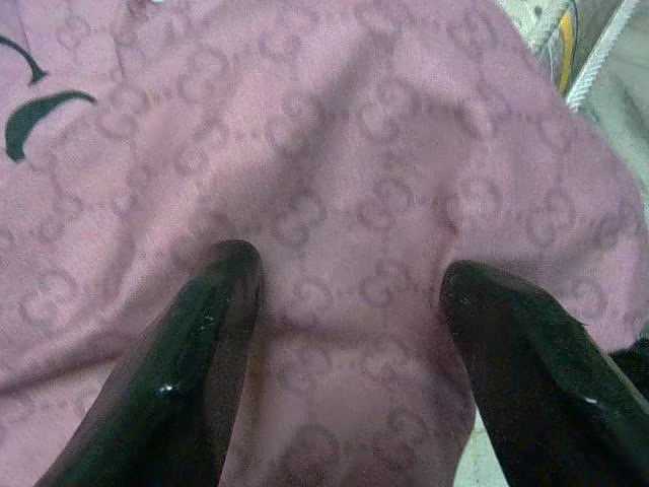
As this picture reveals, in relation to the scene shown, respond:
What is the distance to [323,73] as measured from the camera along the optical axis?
0.093 meters

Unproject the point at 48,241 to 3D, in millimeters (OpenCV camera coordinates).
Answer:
(-66, 0, 97)

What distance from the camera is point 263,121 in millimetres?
96

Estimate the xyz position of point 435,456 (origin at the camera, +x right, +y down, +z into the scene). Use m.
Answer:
(0.025, 0.049, 0.094)

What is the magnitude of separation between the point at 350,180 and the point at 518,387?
59mm

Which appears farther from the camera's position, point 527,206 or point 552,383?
point 527,206

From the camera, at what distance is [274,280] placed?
0.104 meters

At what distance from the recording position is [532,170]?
0.336 feet

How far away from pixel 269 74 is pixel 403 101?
0.033 metres

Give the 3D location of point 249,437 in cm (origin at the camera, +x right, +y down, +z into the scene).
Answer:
(-1.8, 4.6, 9.7)

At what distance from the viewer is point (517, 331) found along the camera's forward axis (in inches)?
2.74

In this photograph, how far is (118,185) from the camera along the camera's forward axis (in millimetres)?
99

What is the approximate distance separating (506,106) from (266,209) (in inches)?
2.55

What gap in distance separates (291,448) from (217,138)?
75mm

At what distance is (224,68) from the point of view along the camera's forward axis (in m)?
0.096

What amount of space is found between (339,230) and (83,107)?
0.093 meters

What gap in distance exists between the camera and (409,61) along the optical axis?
97mm

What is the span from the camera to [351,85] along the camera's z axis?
9.6cm

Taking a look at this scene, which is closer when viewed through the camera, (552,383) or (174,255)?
(552,383)
